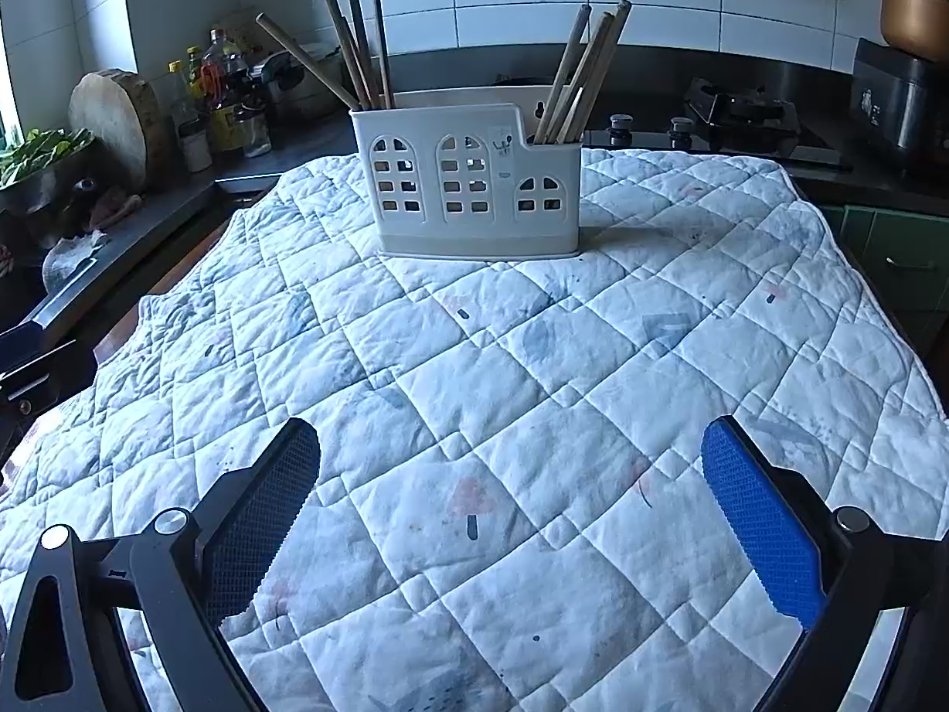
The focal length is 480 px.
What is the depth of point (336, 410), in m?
0.286
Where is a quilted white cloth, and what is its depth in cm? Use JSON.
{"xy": [510, 567], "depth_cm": 20.0}
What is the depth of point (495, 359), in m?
0.321
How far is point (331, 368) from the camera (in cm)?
31.9
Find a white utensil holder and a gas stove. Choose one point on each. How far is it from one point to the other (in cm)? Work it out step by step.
White utensil holder: pixel (459, 182), depth: about 38.7 cm
Gas stove: pixel (729, 124), depth: about 79.2 cm
Gap in the image plane: about 51.3 cm
Depth gap = 79.2 - 38.7 = 40.5 cm
Distance = sqrt(gap in the image plane^2 + depth gap^2) = sqrt(51.3^2 + 40.5^2) = 65.4 cm
